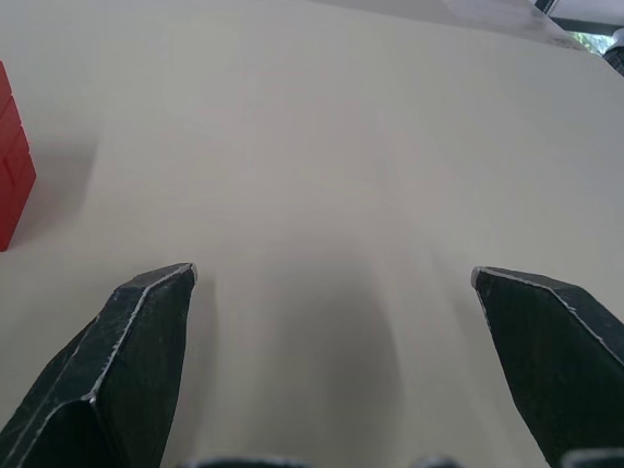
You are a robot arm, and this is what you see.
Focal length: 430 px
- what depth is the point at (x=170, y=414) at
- Close to 8.5 cm.
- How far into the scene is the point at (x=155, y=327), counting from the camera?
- That's 7.2 cm.
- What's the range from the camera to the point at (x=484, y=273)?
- Close to 10.0 cm.
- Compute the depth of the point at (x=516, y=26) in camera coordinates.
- Looks like 35.5 cm.
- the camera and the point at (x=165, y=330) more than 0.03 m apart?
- Yes.
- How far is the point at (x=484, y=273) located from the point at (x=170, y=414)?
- Approximately 7.4 cm.
